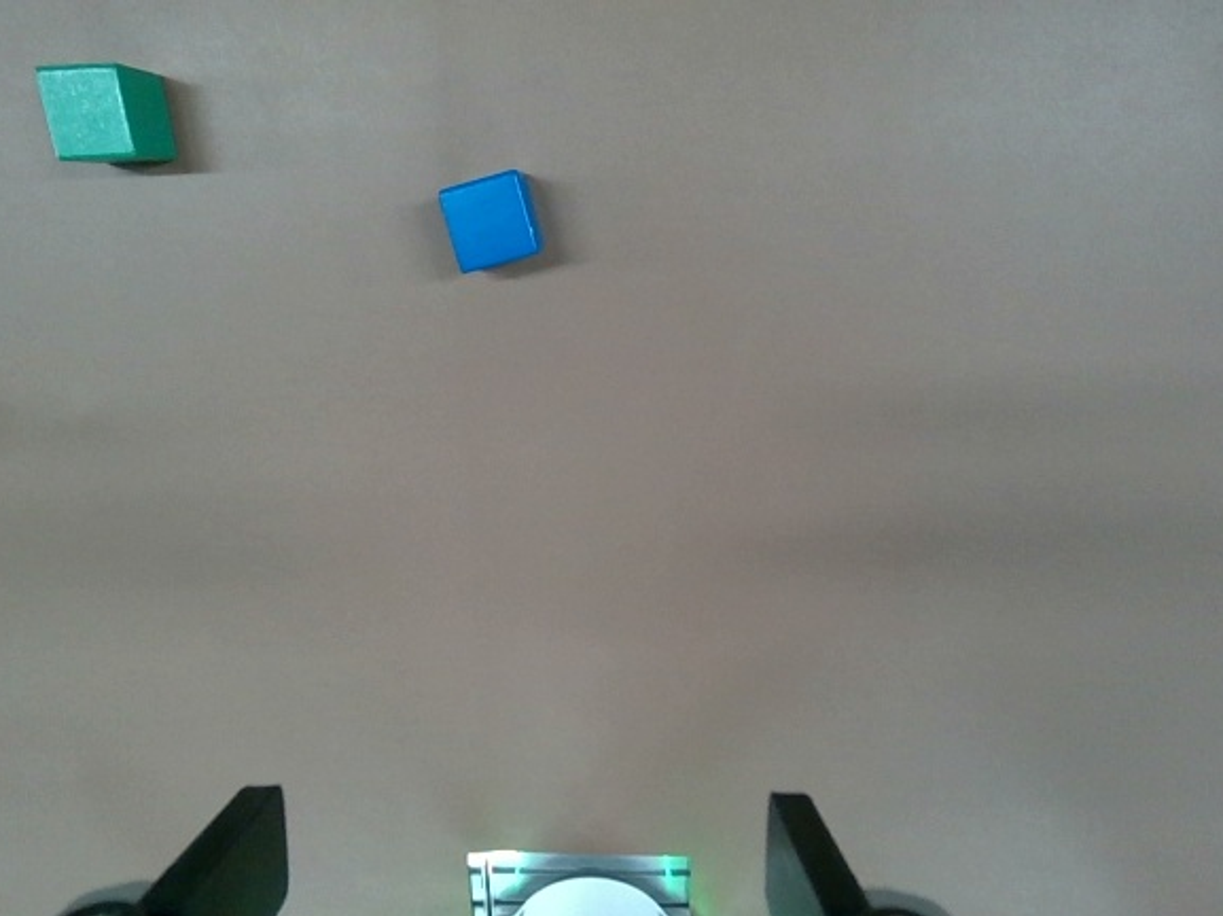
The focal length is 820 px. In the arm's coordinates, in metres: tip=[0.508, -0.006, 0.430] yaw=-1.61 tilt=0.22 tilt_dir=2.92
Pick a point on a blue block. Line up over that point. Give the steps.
Blue block: pixel (488, 213)
Spot straight below the gripper: (592, 393)
Gap right in the image ≈ -0.060 m
Gap up in the image ≈ 0.119 m
Image right, in the arm's axes = (cos(yaw), sin(yaw)) = (cos(-1.61), sin(-1.61)) = (-0.039, -0.999)
Image up, in the arm's axes = (-sin(yaw), cos(yaw)) = (0.999, -0.039)
Move = gap right · image right + gap up · image up = -0.060 · (-0.039, -0.999) + 0.119 · (0.999, -0.039) = (0.121, 0.055) m
Goal = tip + move = (0.508, -0.006) + (0.121, 0.055) = (0.629, 0.049) m
Length of the move = √(0.121² + 0.055²) = 0.133 m
Lined up to begin with (within 0.02 m)? 0.133 ≥ 0.02, so no
